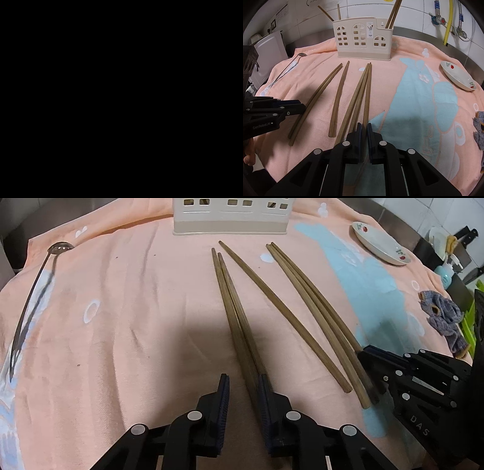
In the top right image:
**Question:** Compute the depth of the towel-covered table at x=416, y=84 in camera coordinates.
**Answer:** about 19 cm

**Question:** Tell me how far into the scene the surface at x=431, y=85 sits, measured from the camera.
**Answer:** about 19 cm

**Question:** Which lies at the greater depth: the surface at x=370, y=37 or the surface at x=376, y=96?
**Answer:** the surface at x=370, y=37

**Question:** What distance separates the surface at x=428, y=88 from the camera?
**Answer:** about 18 cm

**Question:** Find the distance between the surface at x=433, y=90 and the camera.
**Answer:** about 17 cm

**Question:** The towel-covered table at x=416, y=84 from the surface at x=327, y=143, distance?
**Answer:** about 21 cm

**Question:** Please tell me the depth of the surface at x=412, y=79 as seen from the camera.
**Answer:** about 20 cm

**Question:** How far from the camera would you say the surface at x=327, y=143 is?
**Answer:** about 11 cm

